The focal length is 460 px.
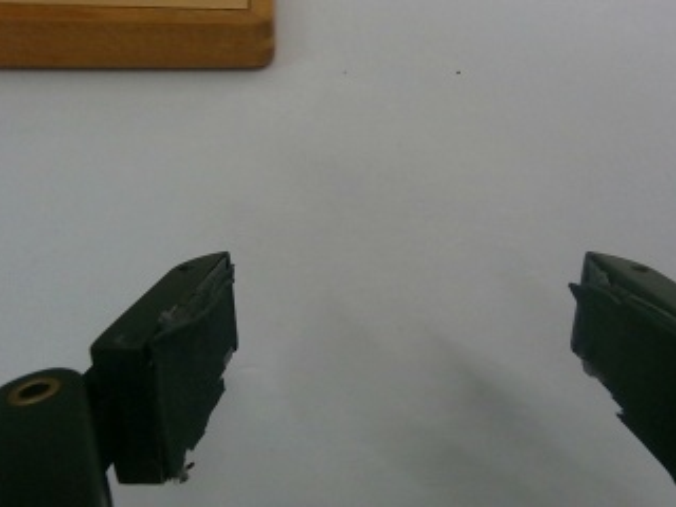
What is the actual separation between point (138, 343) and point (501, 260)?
0.12 meters

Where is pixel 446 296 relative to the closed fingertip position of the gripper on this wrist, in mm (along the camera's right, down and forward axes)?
(18, 7, 27)

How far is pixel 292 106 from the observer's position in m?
0.18

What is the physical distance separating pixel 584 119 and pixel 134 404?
19.3 cm

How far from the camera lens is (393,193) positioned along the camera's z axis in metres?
0.16

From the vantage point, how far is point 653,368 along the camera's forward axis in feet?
0.23

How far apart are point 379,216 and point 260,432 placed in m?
0.07

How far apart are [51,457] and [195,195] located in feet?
0.36

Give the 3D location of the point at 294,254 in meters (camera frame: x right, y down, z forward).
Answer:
(-0.013, 0.000, 0.144)

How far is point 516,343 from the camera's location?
13.2cm

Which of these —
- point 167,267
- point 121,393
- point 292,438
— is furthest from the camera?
point 167,267

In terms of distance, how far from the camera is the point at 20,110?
0.557 ft

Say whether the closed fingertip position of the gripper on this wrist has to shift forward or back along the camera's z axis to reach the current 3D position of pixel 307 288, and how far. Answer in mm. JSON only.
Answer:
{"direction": "forward", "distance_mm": 26}

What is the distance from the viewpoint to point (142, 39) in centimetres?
17.4

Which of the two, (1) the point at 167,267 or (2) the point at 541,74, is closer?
(1) the point at 167,267

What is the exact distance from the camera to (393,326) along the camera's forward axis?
0.13 meters

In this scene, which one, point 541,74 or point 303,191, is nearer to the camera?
point 303,191

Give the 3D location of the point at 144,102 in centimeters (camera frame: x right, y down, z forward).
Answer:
(-7.2, -5.7, 17.6)

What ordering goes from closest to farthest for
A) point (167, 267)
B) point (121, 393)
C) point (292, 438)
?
point (121, 393)
point (292, 438)
point (167, 267)

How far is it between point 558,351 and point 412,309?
44 millimetres

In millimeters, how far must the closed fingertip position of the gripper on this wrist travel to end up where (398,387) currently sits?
32

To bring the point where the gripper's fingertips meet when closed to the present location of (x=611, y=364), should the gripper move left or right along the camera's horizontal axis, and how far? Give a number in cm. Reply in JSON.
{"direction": "right", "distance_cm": 3.4}

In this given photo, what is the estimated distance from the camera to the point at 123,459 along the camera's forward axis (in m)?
0.07

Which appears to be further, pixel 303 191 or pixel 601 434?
pixel 303 191

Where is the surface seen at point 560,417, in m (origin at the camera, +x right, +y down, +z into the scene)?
(0.061, 0.045, 0.121)

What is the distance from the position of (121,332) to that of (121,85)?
0.476 feet

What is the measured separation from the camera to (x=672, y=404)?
66 mm
